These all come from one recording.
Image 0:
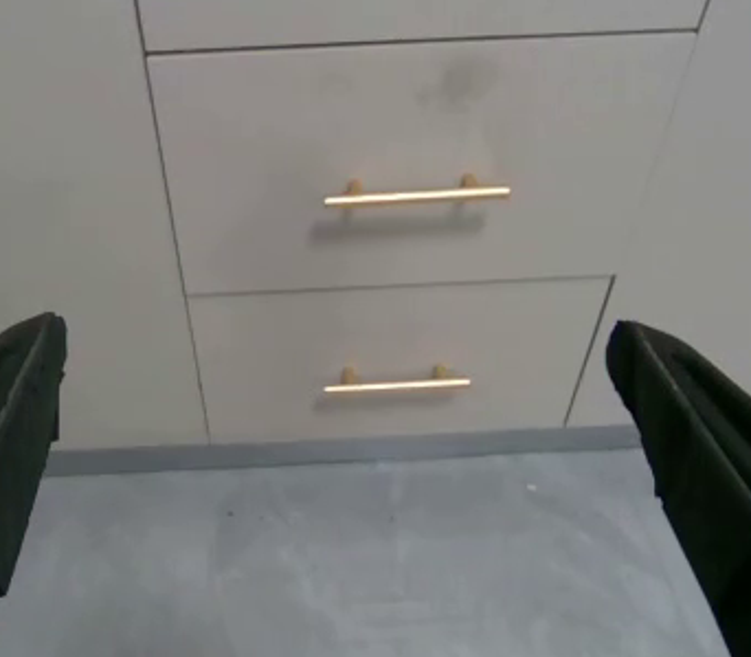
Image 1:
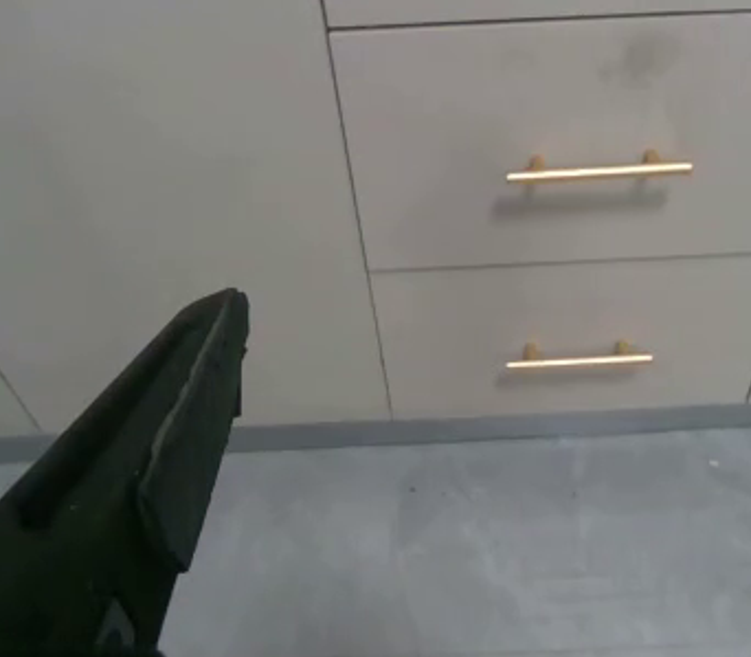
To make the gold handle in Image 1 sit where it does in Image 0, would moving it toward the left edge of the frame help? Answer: yes
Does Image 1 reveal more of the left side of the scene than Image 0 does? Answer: yes
